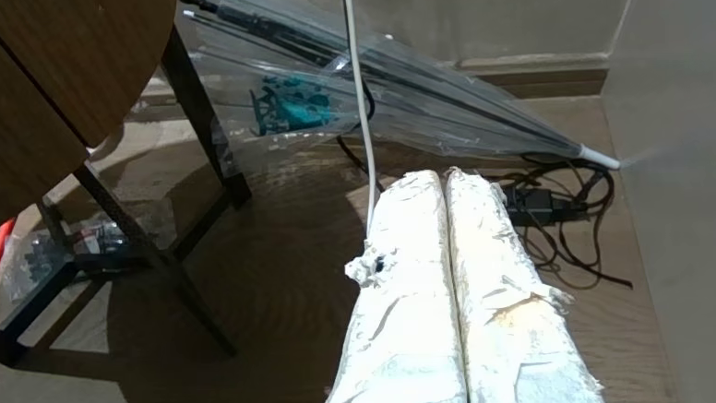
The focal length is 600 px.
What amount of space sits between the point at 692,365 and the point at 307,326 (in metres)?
0.441

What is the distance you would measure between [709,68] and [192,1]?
567 mm

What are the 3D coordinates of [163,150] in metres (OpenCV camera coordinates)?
(-0.293, -0.075, 0.918)

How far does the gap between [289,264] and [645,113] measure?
491mm

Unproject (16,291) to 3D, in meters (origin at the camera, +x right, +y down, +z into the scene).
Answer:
(-0.452, 0.121, 0.802)

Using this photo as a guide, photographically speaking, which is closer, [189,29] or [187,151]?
[189,29]

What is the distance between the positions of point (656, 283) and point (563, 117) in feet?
0.981

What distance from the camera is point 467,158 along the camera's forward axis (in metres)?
0.847

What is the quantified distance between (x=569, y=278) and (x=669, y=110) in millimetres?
233

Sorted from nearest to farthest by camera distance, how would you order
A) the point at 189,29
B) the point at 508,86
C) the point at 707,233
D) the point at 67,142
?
the point at 67,142 < the point at 707,233 < the point at 189,29 < the point at 508,86

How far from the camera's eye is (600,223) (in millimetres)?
768

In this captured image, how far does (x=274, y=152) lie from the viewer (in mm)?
881

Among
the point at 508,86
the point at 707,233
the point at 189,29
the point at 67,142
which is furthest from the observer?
the point at 508,86

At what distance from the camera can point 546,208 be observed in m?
0.789

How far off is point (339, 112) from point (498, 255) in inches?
26.59

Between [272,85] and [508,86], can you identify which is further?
[508,86]

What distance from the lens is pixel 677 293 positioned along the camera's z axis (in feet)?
2.084

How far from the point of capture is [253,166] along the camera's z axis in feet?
2.866

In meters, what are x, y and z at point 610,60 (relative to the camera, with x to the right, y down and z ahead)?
(0.362, -0.202, 0.841)

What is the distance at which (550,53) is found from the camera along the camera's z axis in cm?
84.9

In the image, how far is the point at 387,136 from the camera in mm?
823

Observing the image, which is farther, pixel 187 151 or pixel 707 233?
pixel 187 151

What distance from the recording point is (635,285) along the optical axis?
0.716 m
